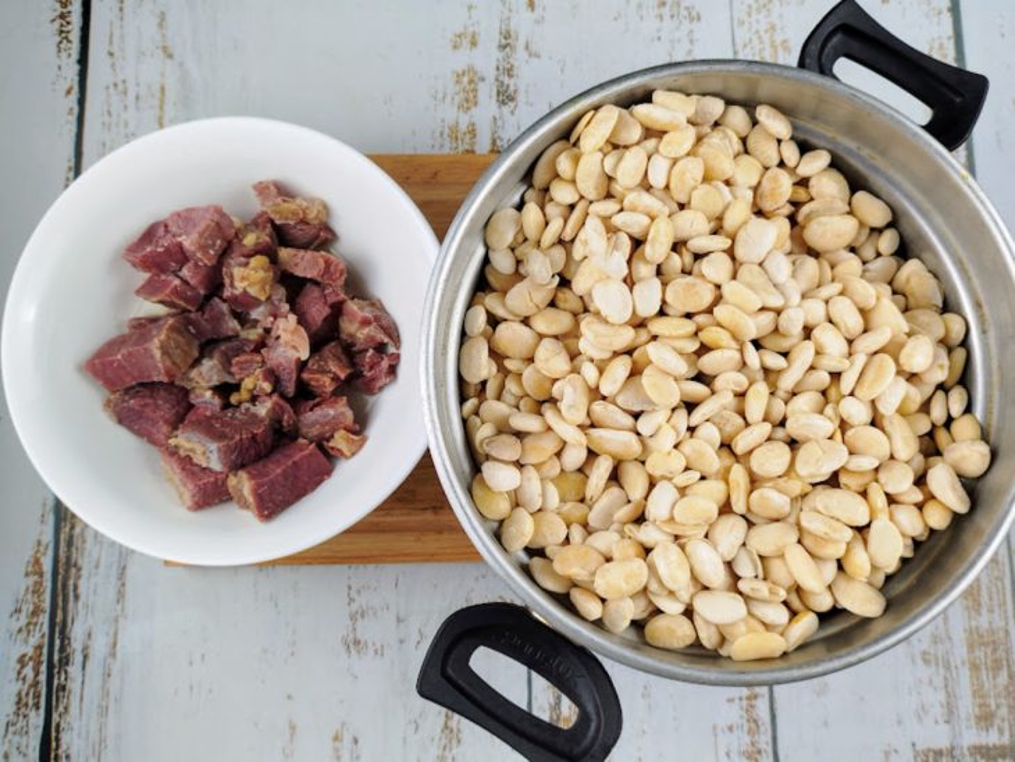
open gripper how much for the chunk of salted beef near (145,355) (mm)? Approximately 23 mm.
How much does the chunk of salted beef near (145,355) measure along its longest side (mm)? Approximately 46 mm.
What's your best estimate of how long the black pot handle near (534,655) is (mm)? Approximately 80 mm.
